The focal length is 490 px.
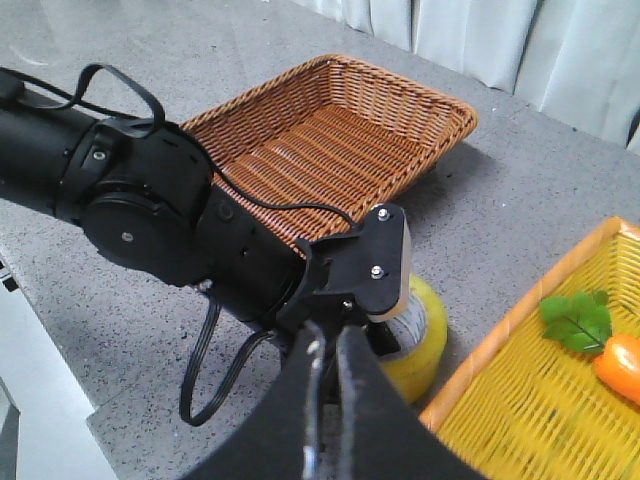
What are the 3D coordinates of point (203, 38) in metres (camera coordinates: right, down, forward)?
(-0.203, -0.323, 0.834)

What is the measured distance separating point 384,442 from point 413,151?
1.751 feet

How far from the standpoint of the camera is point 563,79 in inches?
23.56

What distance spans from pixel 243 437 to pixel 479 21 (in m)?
0.690

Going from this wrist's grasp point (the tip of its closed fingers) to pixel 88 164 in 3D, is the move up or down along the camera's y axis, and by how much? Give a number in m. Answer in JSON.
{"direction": "up", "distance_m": 0.062}

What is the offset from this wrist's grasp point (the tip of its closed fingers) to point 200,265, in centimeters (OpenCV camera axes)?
(-6.6, -1.3, 14.1)

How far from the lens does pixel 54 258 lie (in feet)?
1.642

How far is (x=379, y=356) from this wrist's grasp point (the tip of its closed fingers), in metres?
0.251

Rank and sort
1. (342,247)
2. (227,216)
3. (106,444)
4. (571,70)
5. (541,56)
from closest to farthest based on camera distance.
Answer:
(227,216) < (342,247) < (106,444) < (571,70) < (541,56)

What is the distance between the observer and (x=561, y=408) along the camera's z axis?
0.368 m

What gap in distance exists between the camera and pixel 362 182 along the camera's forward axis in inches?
21.49

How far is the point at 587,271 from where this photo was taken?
404 millimetres

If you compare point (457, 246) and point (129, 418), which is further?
point (457, 246)

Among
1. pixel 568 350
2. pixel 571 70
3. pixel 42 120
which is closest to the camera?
pixel 42 120

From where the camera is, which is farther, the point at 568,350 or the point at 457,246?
the point at 457,246

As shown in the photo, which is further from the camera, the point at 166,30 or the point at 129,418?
the point at 166,30

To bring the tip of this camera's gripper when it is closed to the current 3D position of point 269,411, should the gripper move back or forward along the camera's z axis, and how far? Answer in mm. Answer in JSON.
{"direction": "back", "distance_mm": 39}

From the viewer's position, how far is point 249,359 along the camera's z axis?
0.414 m

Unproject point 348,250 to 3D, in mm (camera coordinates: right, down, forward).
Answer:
(15, 12, 289)

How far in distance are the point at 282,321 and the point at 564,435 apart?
0.228m

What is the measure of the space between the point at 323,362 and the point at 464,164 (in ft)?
1.726

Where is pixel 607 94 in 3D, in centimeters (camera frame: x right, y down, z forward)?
(32.5, -15.5, 56.6)

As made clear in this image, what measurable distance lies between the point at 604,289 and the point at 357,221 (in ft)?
0.713

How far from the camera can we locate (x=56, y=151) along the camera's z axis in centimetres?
22.9

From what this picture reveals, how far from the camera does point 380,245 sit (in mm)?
279

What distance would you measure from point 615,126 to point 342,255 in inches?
18.31

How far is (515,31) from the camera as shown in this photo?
2.049 ft
